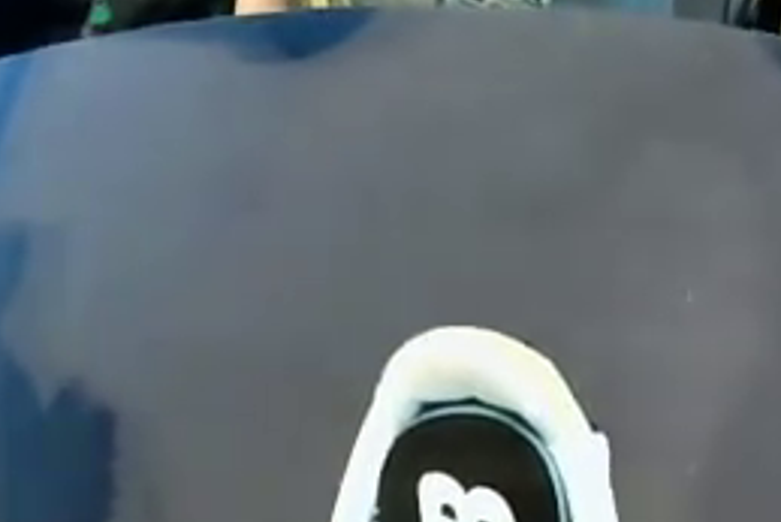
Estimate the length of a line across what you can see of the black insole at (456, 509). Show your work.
Actual span ≈ 5.6 cm
Opposite edges: (378, 509), (562, 509)
Span in pixels = 562 − 378 = 184 px
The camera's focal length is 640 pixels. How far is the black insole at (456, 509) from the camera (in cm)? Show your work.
Depth = focal length × actual span ÷ span in pixels = 640 × 5.6 ÷ 184 = 19.5 cm
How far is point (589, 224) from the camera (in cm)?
32.3
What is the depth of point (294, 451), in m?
0.29
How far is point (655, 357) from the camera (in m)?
0.29
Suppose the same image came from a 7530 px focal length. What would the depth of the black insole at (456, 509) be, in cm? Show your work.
Depth = focal length × actual span ÷ span in pixels = 7530 × 5.6 ÷ 184 = 229.2 cm
